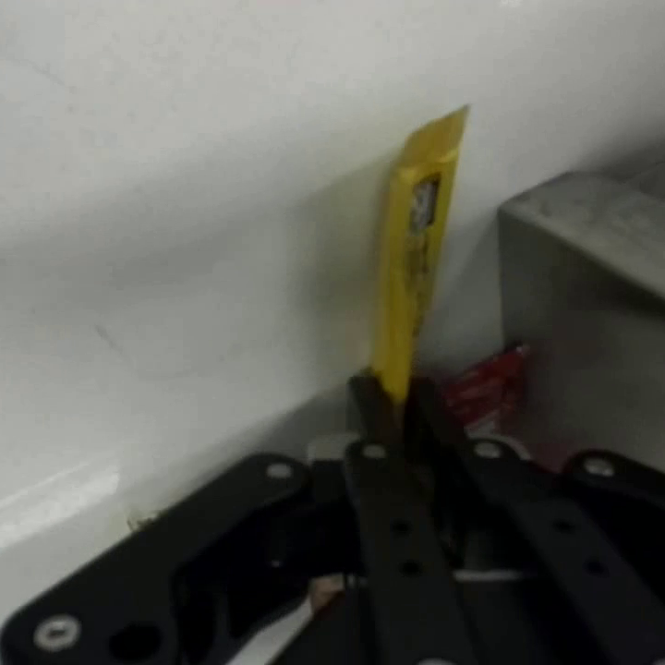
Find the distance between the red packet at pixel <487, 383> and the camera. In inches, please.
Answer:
7 in
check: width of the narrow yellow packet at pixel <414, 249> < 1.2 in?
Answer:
Yes
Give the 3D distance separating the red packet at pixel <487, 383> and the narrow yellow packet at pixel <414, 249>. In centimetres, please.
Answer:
6 cm
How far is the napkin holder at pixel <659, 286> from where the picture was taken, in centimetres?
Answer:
13 cm
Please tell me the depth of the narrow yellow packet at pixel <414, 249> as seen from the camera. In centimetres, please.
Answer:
15 cm
